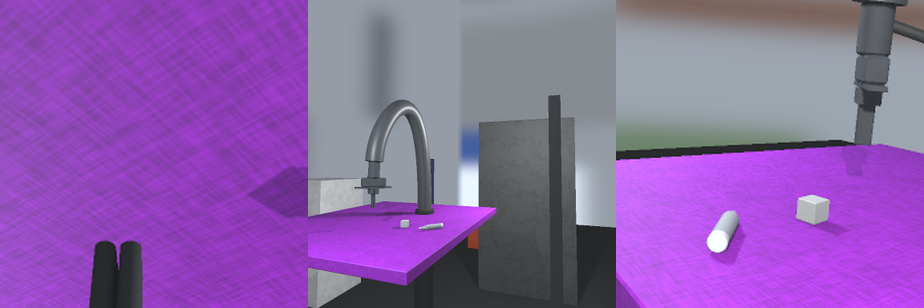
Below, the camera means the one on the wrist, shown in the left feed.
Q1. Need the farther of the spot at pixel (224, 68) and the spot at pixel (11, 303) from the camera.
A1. spot at pixel (11, 303)

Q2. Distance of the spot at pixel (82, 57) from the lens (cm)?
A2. 17.6

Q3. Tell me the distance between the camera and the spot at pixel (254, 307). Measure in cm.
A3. 30.9

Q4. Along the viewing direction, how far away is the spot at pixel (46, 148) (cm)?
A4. 21.1

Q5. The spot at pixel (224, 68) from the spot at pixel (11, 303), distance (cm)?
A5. 20.8

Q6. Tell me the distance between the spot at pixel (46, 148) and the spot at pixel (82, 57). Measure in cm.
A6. 5.1

